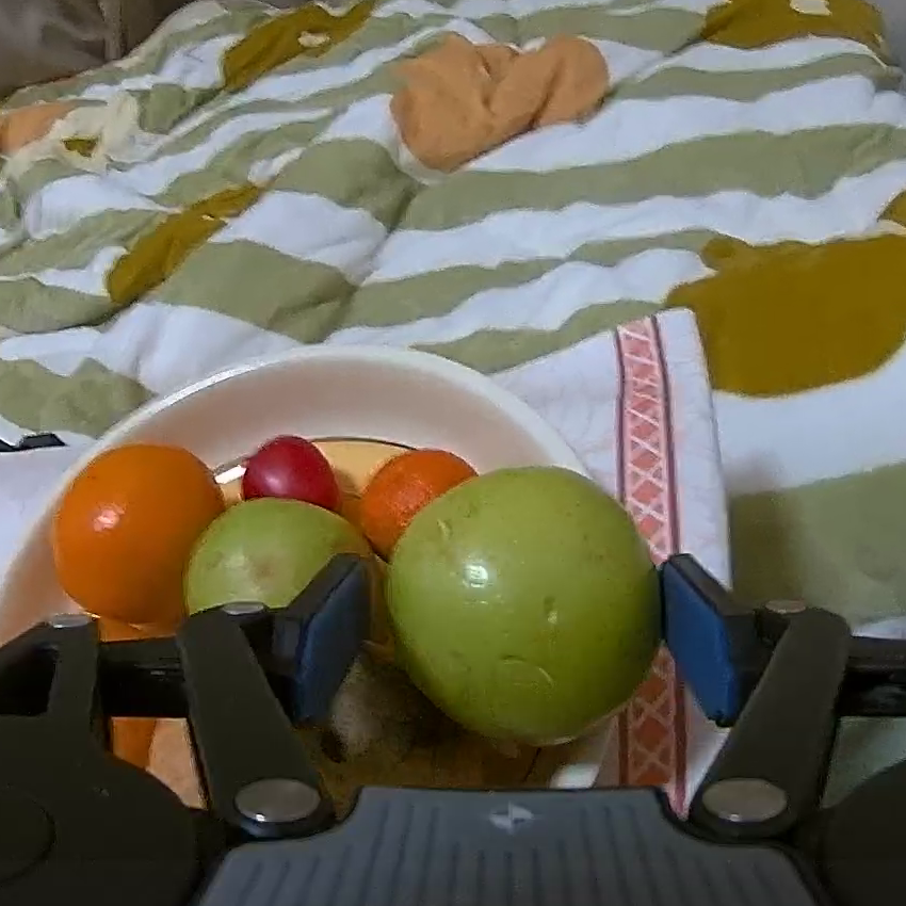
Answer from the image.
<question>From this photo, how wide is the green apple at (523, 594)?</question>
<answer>Approx. 4.4 centimeters</answer>
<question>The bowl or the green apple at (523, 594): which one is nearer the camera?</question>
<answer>The green apple</answer>
